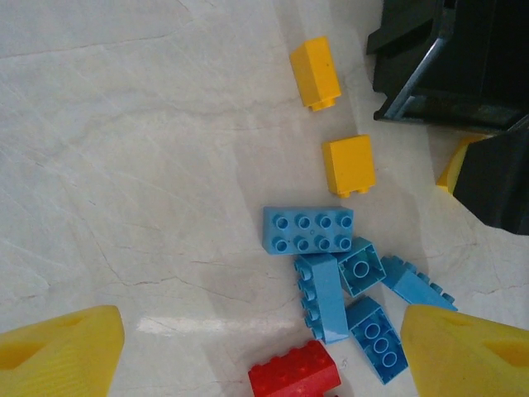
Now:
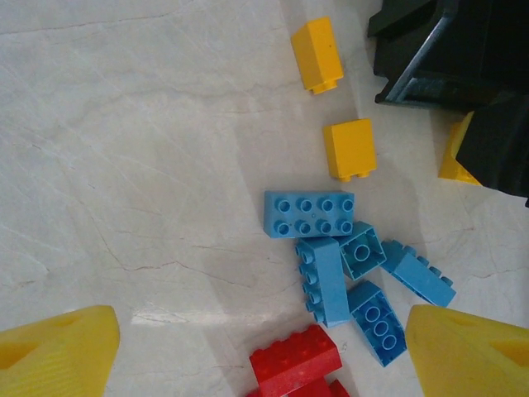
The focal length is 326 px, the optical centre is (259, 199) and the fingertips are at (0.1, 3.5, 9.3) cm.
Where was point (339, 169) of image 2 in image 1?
[338, 185]
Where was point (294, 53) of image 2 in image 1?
[293, 71]
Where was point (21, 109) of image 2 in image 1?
[25, 128]
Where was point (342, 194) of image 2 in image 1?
[341, 211]
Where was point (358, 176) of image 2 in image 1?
[357, 192]
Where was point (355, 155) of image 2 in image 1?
[354, 171]
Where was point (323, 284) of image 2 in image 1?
[321, 300]
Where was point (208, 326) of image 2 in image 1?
[207, 341]
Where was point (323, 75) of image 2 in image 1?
[321, 93]
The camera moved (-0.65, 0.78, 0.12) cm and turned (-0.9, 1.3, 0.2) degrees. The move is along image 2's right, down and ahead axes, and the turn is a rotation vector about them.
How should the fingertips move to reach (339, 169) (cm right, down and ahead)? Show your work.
Match in image 1: (338, 185)
Lens distortion: small
Without the rotation = (338, 185) rotated by (0.9, -1.3, -0.2) degrees = (330, 180)
Parallax in y = 180 - 169 = 11 px
Pixels from centre = 180 - 199 = -19 px
Depth = (focal length · move down - pixels from centre · move ahead) / parallax = (326 · 0.78 - (-19) · 0.12) / 11 = (254.28 - (-2.28)) / 11 = 256.56 / 11 = 23.3 cm
Right of the camera = (x - centre x) · depth / focal length = (339 - 259) · 23.3 / 326 = 5.7 cm
Down from the camera = (y - centre y) · depth / focal length = (169 - 199) · 23.3 / 326 = -2.1 cm
Offset = (right, down, depth) - fingertips = (5.7, -2.1, 23.3) - (0.1, 3.5, 9.3) = (5.6, -5.6, 14.0) cm
Between the fingers? no
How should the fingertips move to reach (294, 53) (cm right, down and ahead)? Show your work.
Match in image 1: (293, 71)
Lens distortion: small
Without the rotation = (293, 71) rotated by (0.9, -1.3, -0.2) degrees = (285, 65)
Parallax in y = 65 - 53 = 12 px
Pixels from centre = 65 - 199 = -134 px
Depth = (focal length · move down - pixels from centre · move ahead) / parallax = (326 · 0.78 - (-134) · 0.12) / 12 = (254.28 - (-16.08)) / 12 = 270.36 / 12 = 22.5 cm
Right of the camera = (x - centre x) · depth / focal length = (294 - 259) · 22.5 / 326 = 2.4 cm
Down from the camera = (y - centre y) · depth / focal length = (53 - 199) · 22.5 / 326 = -10.1 cm
Offset = (right, down, depth) - fingertips = (2.4, -10.1, 22.5) - (0.1, 3.5, 9.3) = (2.3, -13.6, 13.2) cm
Between the fingers? no
